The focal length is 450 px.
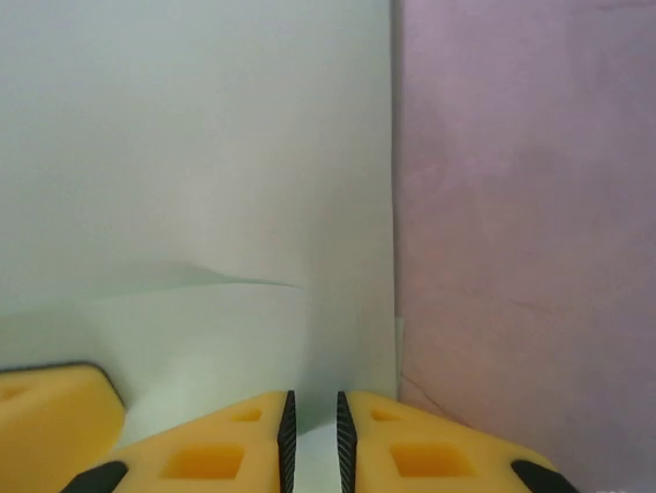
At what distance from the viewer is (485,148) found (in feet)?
0.206

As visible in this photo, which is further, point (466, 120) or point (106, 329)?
point (106, 329)

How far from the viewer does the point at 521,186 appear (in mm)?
62

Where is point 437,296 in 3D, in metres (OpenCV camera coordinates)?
(0.018, 0.008, 0.076)

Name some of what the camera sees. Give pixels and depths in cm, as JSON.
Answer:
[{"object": "broad paper", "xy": [175, 137], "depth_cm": 8.0}]

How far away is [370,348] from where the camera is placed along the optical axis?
0.085 m

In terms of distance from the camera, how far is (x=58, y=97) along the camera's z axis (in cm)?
8.2

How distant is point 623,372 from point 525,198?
2.8cm

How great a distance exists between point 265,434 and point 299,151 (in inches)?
1.79

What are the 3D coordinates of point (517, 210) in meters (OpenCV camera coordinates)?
(0.026, -0.005, 0.064)

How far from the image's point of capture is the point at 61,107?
83 mm

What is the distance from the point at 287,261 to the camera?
0.272ft

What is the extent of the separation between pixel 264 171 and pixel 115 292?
0.043 metres

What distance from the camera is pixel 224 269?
0.285ft

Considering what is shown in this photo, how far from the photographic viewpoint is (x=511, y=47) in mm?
57

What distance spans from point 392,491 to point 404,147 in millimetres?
47

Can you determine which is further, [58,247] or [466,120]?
[58,247]
